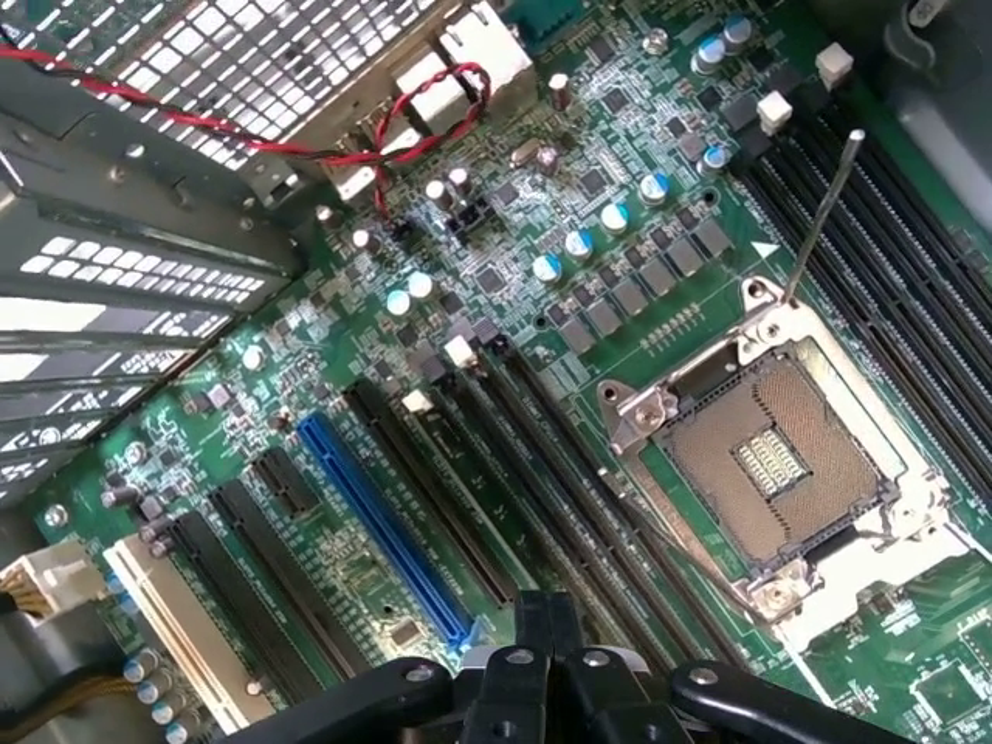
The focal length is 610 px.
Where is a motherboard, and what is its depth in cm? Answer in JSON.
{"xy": [549, 378], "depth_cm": 20.4}
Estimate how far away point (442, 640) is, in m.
0.213
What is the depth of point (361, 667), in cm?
21.3
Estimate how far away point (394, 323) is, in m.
0.210
